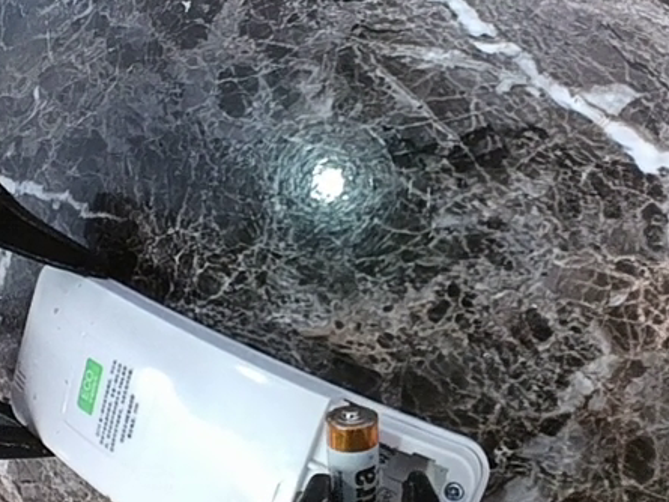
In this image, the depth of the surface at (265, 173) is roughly 0.138 m.
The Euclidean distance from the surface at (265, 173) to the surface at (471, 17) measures 0.070 m.
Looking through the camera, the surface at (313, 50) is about 0.140 m away.
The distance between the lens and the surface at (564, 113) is 0.112 m.
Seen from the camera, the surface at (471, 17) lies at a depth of 0.124 m.
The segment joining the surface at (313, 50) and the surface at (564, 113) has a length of 0.072 m.
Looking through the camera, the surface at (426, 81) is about 0.126 m away.
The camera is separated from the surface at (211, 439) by 0.111 m.
